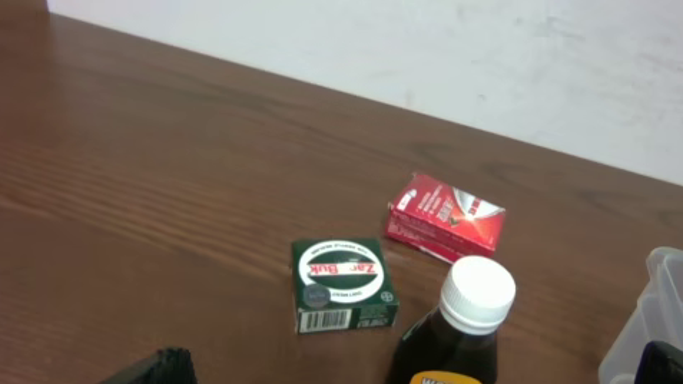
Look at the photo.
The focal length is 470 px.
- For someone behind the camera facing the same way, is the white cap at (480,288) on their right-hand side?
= yes
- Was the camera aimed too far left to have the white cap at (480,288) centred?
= yes
